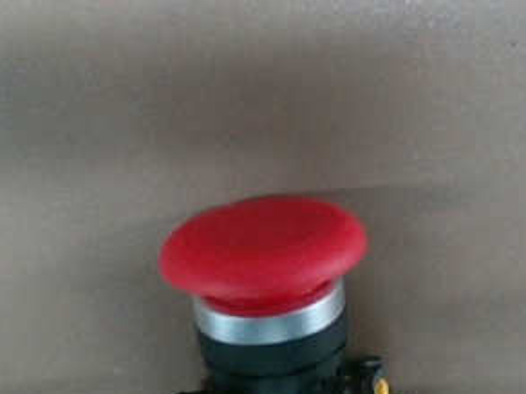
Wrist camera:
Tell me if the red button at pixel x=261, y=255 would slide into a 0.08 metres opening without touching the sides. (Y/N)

Y

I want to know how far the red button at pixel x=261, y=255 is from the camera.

12.7 centimetres

